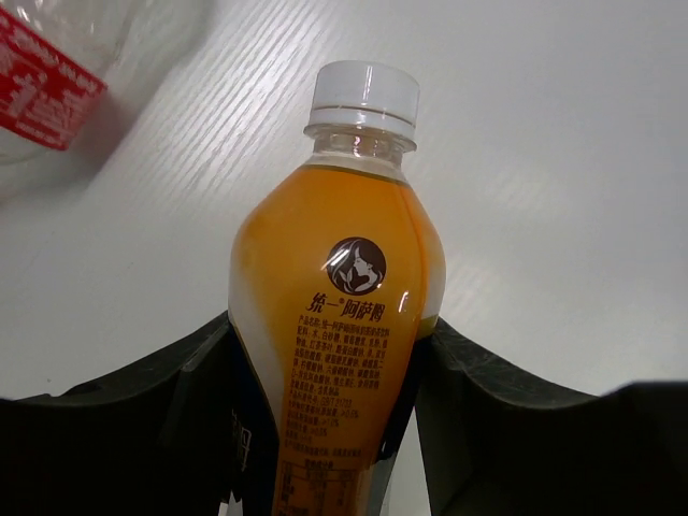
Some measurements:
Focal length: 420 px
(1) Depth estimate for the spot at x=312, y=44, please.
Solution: approx. 17.9 cm
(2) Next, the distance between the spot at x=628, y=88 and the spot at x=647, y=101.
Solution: approx. 1.2 cm
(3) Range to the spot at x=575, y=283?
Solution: approx. 20.3 cm
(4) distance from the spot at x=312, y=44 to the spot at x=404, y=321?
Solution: approx. 13.6 cm
